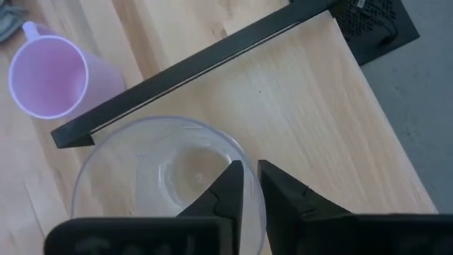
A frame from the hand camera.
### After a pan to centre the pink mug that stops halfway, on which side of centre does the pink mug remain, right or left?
Left

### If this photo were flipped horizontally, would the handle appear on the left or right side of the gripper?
Right

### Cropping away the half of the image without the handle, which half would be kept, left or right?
Left

